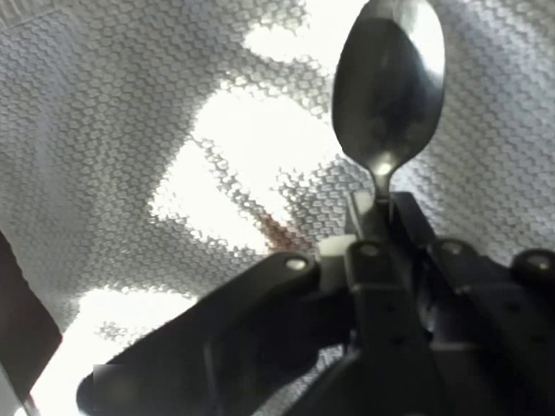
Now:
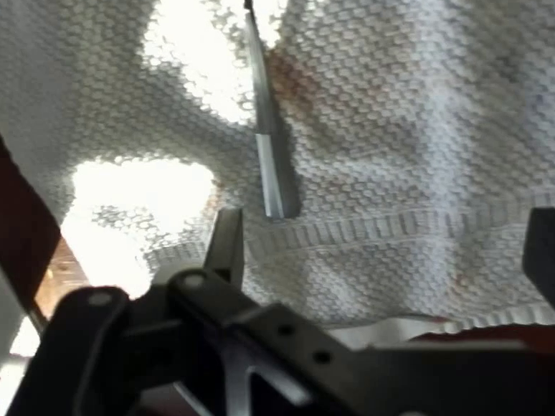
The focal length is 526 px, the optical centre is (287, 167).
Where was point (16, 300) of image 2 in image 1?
[12, 392]
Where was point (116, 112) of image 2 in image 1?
[126, 250]
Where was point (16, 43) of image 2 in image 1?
[37, 185]
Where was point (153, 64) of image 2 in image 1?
[162, 213]
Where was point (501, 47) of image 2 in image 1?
[469, 237]
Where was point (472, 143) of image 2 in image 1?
hidden
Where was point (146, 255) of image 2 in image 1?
hidden
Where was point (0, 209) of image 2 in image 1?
[5, 313]
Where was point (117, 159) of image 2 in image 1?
[124, 289]
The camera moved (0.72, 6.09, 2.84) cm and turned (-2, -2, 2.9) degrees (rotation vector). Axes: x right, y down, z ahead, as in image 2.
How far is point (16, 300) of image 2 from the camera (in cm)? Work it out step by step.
In image 1: (12, 392)
Lens distortion: small
Corrected for the turn = (12, 392) rotated by (2, 2, -2.9) degrees = (50, 380)
Parallax in y = 380 − 300 = 80 px
Pixels from centre = 380 − 167 = 213 px
Depth = (focal length × move down − pixels from centre × move ahead) ÷ parallax = (526 × 6.09 − 213 × 2.84) ÷ 80 = (3203.34 − 604.92) ÷ 80 = 2598.42 ÷ 80 = 32.5 cm
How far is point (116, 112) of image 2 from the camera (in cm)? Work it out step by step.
In image 1: (126, 250)
Lens distortion: small
Corrected for the turn = (126, 250) rotated by (2, 2, -2.9) degrees = (150, 238)
Parallax in y = 238 − 112 = 126 px
Pixels from centre = 238 − 167 = 71 px
Depth = (focal length × move down − pixels from centre × move ahead) ÷ parallax = (526 × 6.09 − 71 × 2.84) ÷ 126 = (3203.34 − 201.64) ÷ 126 = 3001.7 ÷ 126 = 23.8 cm
